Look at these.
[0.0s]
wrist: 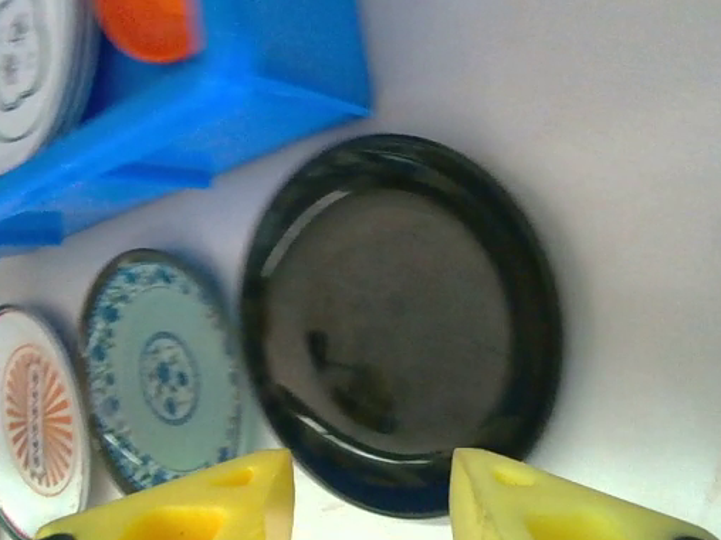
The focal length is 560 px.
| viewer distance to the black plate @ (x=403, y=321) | 22.4 cm |
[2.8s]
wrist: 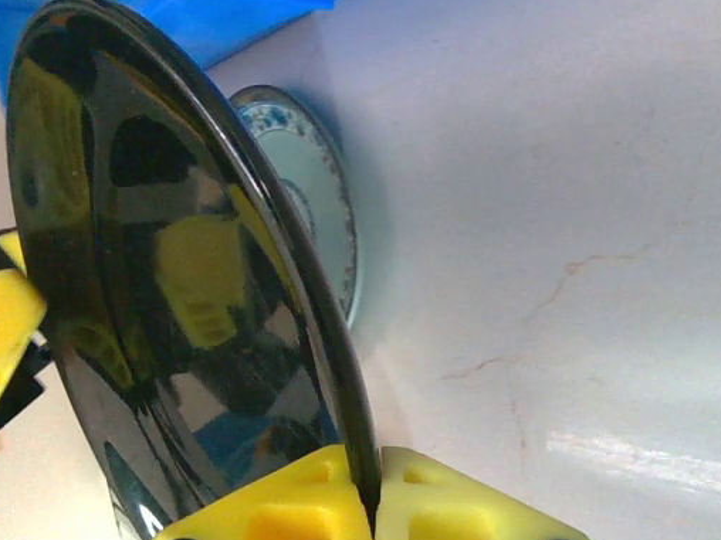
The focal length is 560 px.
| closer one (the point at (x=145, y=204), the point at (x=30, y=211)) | The point at (x=145, y=204) |
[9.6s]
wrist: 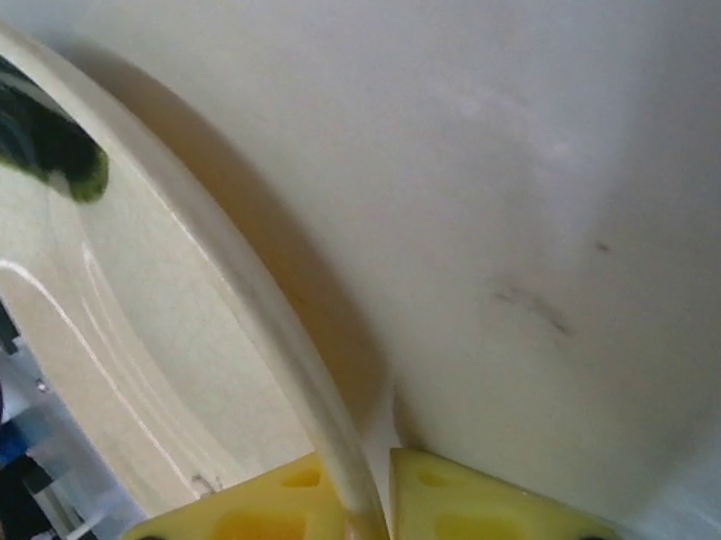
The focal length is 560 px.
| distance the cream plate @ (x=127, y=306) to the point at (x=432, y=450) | 8.4 cm |
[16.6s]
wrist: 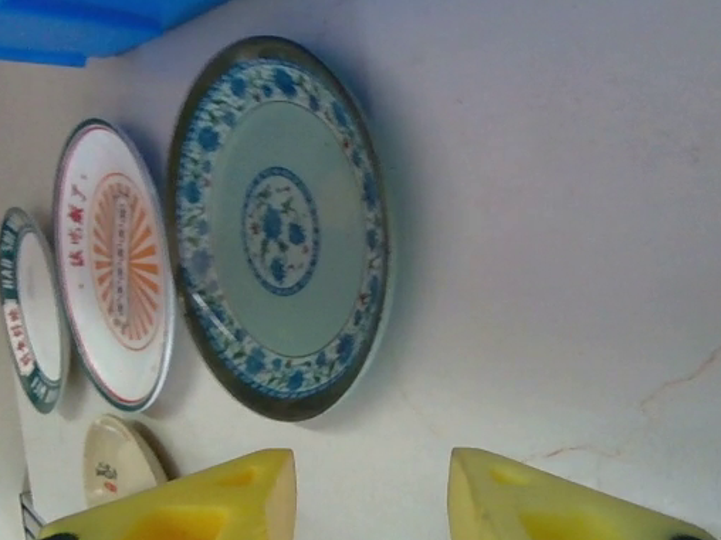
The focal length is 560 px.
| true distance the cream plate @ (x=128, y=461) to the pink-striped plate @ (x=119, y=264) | 14.1 cm |
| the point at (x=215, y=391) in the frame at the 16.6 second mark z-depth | 29.7 cm |
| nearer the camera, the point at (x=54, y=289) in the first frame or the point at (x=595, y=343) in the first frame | The point at (x=595, y=343) in the first frame |
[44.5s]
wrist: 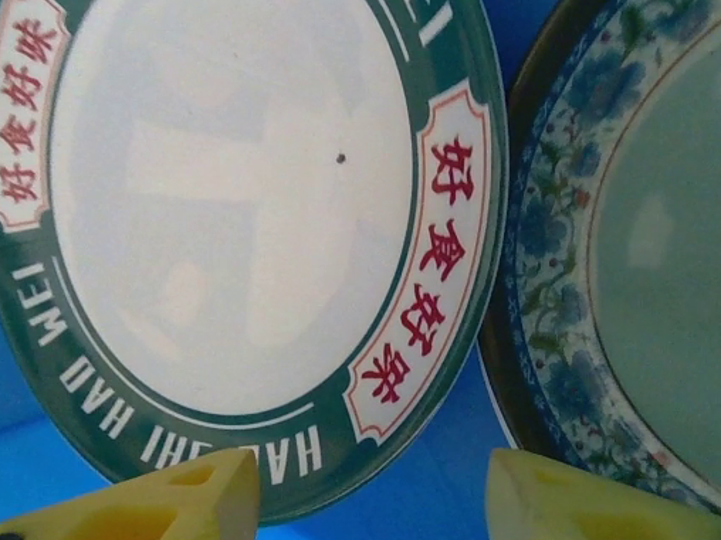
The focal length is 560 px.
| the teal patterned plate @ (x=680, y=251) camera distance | 10.4 cm |
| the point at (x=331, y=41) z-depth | 13.1 cm |
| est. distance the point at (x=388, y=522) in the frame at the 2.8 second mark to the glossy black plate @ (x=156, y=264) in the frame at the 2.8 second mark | 10.9 cm |
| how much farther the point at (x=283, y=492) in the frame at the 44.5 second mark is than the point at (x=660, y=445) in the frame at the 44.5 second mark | 3.2 cm |
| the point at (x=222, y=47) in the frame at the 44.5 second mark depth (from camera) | 15.2 cm |
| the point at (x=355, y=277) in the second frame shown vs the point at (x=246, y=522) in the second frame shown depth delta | 18.9 cm |
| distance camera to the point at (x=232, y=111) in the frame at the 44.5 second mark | 15.4 cm |
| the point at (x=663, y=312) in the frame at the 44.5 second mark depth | 10.6 cm |
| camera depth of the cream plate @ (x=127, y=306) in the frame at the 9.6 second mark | 13.2 cm |
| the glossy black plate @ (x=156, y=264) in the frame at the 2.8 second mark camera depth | 15.2 cm |
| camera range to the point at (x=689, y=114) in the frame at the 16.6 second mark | 12.6 cm |
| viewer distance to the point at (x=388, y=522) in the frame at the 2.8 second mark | 6.6 cm |
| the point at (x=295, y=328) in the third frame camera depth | 6.8 cm |
